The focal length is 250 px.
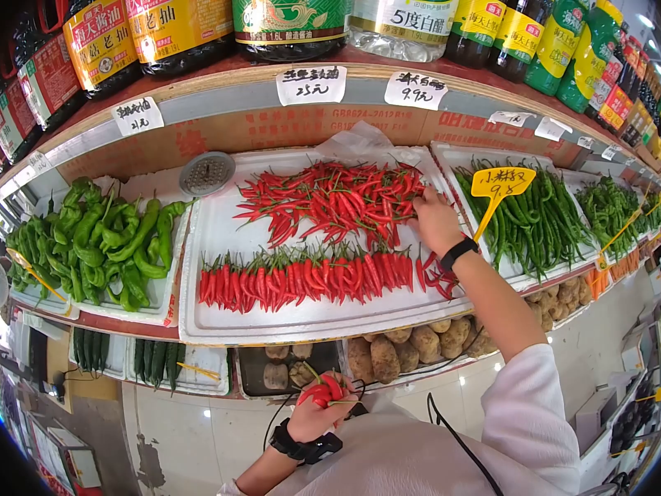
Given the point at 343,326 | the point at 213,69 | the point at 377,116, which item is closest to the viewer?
the point at 213,69

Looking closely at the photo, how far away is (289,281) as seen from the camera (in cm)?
43.2

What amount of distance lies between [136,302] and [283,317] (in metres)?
0.291

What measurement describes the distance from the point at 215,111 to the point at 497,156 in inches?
31.99

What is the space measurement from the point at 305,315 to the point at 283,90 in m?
0.351

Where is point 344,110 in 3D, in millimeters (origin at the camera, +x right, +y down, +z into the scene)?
(31, -321, 529)

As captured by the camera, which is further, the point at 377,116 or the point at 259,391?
the point at 259,391

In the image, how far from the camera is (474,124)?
57.6 centimetres

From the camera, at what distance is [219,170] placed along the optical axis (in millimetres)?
538

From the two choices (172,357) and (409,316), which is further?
(172,357)

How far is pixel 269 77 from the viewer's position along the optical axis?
174mm

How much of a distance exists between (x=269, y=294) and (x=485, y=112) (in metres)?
0.418

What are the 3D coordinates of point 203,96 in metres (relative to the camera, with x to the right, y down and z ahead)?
(-0.116, -0.133, 0.176)

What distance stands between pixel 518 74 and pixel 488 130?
18.33 inches

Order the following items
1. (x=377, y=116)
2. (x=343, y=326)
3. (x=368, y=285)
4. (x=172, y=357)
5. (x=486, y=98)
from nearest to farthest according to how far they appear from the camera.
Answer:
(x=486, y=98), (x=343, y=326), (x=368, y=285), (x=377, y=116), (x=172, y=357)

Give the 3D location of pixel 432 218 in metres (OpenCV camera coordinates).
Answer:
(0.177, -0.051, 0.415)

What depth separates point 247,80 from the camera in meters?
0.173

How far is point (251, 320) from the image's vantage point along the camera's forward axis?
42.3 centimetres

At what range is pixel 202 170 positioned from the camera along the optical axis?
1.754 feet

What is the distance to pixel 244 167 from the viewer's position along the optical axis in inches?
22.85

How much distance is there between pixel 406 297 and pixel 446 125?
47.2 centimetres

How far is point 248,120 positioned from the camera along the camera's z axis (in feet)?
1.724

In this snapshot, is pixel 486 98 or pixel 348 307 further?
pixel 348 307
